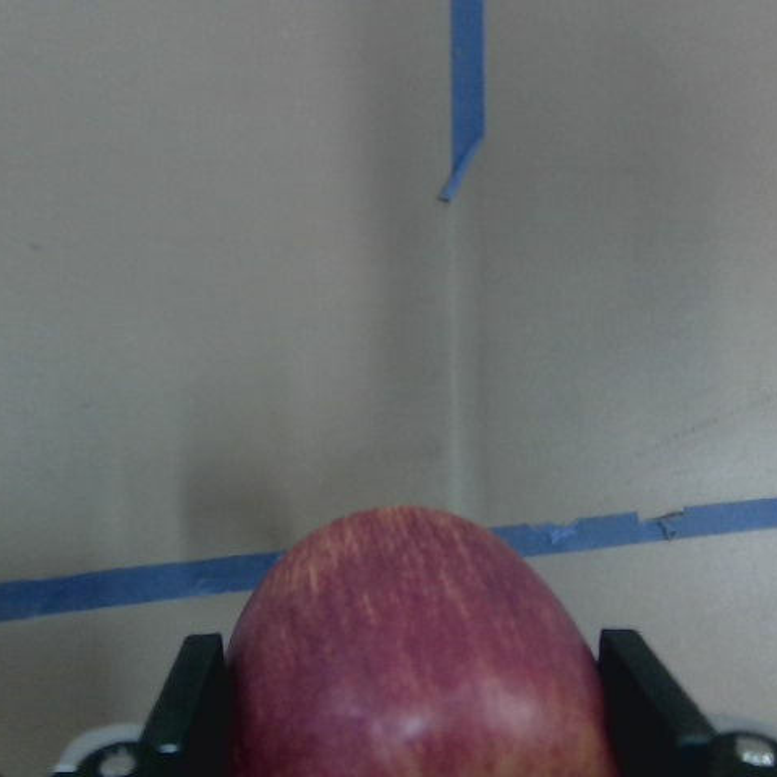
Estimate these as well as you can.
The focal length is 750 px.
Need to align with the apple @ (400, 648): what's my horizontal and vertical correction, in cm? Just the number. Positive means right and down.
-0.2, -0.9

